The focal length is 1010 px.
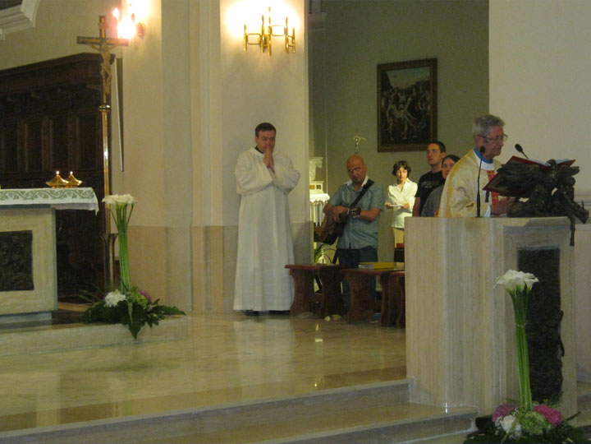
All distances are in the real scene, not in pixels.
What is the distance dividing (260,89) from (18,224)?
3226 mm

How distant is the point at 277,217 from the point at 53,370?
3.51 metres

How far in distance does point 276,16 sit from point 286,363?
4531 millimetres

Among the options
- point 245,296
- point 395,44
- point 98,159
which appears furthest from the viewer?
point 395,44

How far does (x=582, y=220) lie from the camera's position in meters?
6.23

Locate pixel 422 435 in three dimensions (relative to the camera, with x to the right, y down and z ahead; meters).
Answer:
(0.74, 1.24, 5.90)

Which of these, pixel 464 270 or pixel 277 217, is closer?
pixel 464 270

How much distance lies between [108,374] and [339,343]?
6.67 feet

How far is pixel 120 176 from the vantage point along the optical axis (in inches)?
486

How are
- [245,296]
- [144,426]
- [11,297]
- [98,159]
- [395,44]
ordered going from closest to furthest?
[144,426] < [11,297] < [245,296] < [98,159] < [395,44]

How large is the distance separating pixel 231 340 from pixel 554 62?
3.36 m

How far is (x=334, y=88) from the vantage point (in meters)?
16.5

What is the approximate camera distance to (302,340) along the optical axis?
830cm

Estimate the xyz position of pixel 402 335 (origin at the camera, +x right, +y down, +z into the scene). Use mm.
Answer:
(901, 950, 8531)

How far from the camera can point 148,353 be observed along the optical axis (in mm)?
7758

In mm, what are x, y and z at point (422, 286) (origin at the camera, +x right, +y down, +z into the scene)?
(771, 391, 6160)

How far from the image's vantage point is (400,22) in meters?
15.6

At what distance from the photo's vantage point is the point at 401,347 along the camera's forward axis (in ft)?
25.8

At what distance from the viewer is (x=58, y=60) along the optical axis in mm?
12750

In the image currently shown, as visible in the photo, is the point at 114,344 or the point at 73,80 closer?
the point at 114,344

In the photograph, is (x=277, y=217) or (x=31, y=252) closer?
(x=31, y=252)

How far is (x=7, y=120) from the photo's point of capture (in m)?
13.9

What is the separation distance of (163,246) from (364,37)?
23.1 feet
